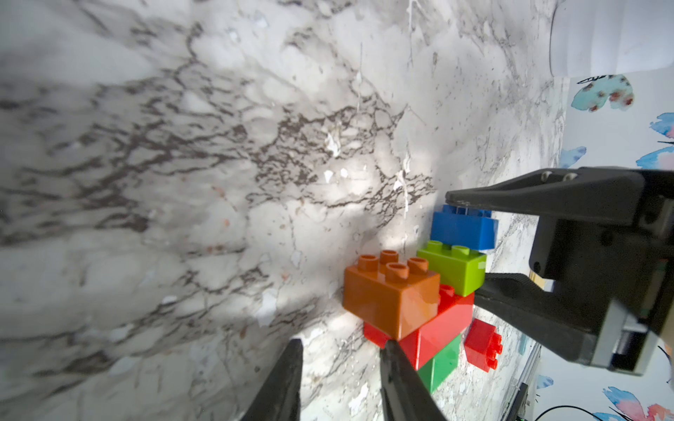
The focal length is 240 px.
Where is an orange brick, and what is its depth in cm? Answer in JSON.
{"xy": [391, 291], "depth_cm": 9.0}
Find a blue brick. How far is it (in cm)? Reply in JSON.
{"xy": [462, 227], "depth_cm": 14.3}
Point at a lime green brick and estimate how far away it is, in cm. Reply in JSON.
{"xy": [460, 264], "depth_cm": 12.9}
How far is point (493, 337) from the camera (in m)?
0.238
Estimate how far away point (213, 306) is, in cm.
7.8
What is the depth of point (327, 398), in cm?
11.6
